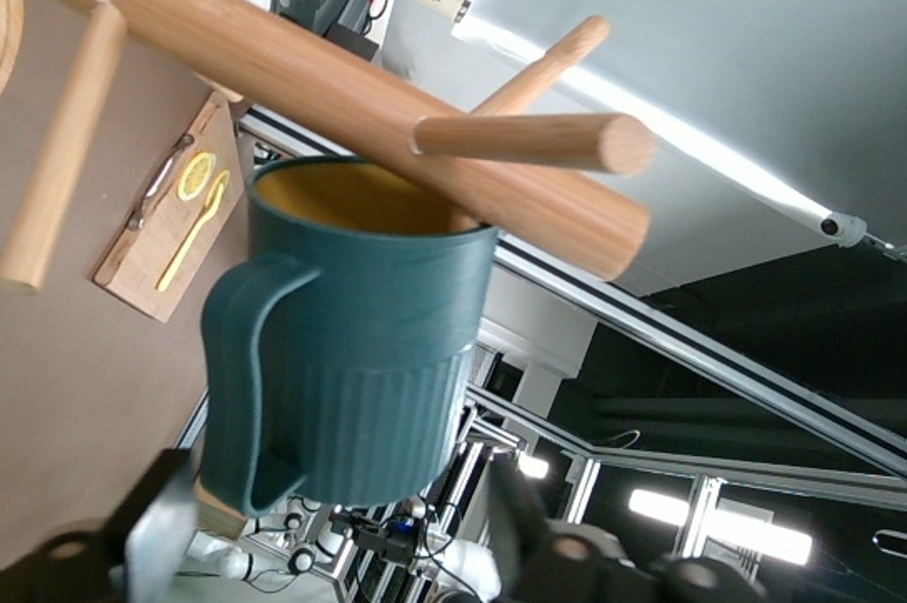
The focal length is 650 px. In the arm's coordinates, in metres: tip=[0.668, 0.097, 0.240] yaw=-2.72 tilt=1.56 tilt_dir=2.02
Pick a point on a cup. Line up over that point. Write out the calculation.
Cup: at (339, 335)
Going straight down, the gripper lands at: (245, 426)
Offset right in the picture ~ 0.030 m
Offset up in the picture ~ -0.010 m, after correcting for the viewing angle (in raw pixels, the point is above the landing spot)
Picture right, in the arm's axes = (cos(yaw), sin(yaw)) = (cos(-2.72), sin(-2.72)) = (-0.912, -0.409)
Picture up, in the arm's axes = (-sin(yaw), cos(yaw)) = (0.409, -0.912)
Move = offset right * picture right + offset up * picture up = 0.030 * (-0.912, -0.409) + (-0.010) * (0.409, -0.912) = (-0.031, -0.003) m
Target = tip + move = (0.668, 0.097) + (-0.031, -0.003) = (0.637, 0.094) m
Distance to move = sqrt((-0.031)**2 + (-0.003)**2) = 0.031 m
Lined up before moving (within 0.02 m)? 0.031 >= 0.02, so no
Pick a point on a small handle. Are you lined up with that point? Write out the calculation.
Small handle: at (250, 480)
Going straight down, the gripper lands at: (245, 426)
Offset right in the picture ~ -0.015 m
Offset up in the picture ~ -0.006 m
Picture right, in the arm's axes = (cos(yaw), sin(yaw)) = (cos(-2.72), sin(-2.72)) = (-0.912, -0.409)
Picture up, in the arm's axes = (-sin(yaw), cos(yaw)) = (0.409, -0.912)
Move = offset right * picture right + offset up * picture up = -0.015 * (-0.912, -0.409) + (-0.006) * (0.409, -0.912) = (0.011, 0.012) m
Target = tip + move = (0.668, 0.097) + (0.011, 0.012) = (0.679, 0.109) m
Distance to move = sqrt(0.011**2 + 0.012**2) = 0.016 m
Lined up (within 0.02 m)? 0.016 < 0.02, so yes
